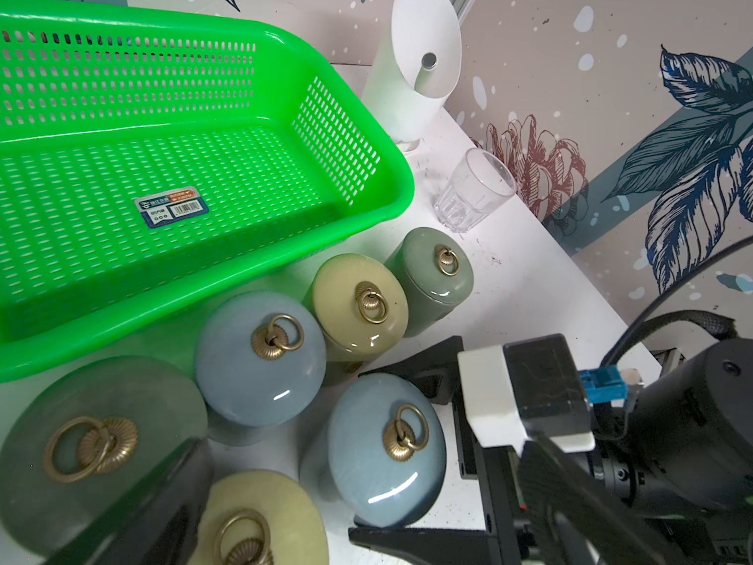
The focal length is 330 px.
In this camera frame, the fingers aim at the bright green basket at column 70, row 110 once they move up.
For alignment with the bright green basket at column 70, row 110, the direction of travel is left.
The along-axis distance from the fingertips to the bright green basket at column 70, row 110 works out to 10 inches.
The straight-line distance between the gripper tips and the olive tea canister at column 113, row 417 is 5 inches.
